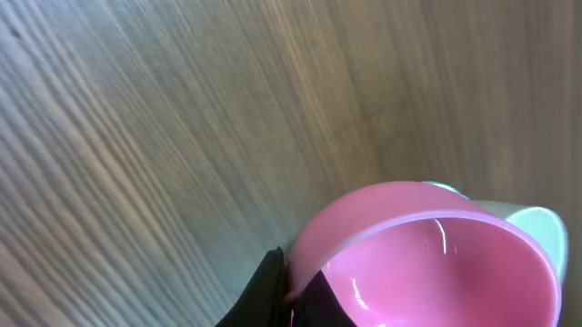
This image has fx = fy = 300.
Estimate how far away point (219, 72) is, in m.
0.200
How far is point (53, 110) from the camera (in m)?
0.167
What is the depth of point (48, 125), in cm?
16.8
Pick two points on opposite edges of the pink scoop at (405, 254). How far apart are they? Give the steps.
Actual span ~ 6.7 cm
Endpoints: (290, 254), (546, 254)
Apparent span = 546 - 290 = 256 px
